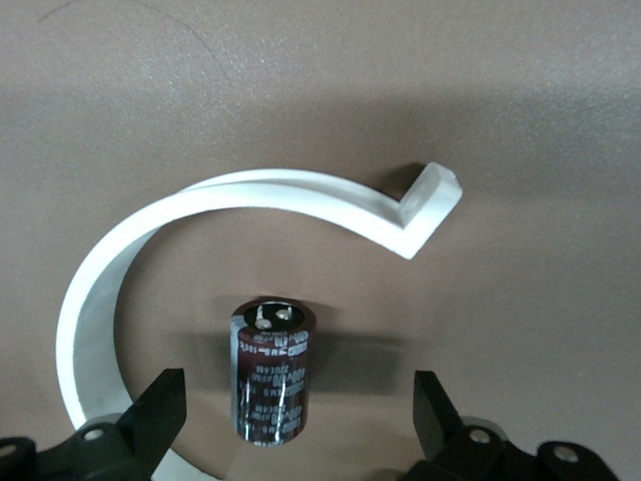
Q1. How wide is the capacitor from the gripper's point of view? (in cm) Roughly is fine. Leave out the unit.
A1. 3

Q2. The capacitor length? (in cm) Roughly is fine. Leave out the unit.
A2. 5

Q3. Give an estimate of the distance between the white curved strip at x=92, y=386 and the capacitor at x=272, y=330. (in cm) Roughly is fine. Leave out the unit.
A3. 8

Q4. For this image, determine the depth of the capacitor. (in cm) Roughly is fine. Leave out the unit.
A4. 13

